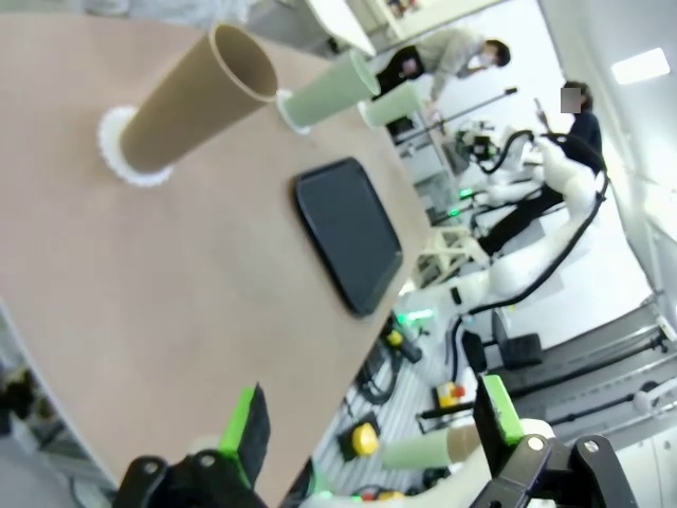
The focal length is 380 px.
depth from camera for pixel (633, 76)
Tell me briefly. 2.076 m.
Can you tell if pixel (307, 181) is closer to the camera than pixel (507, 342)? yes
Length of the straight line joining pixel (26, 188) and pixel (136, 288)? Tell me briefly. approx 0.135 m
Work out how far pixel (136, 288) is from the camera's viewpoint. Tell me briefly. Depth: 0.313 m.
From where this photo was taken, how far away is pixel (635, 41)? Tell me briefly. I'd say 1.818 m.
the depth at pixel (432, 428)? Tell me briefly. Its depth is about 1.093 m.
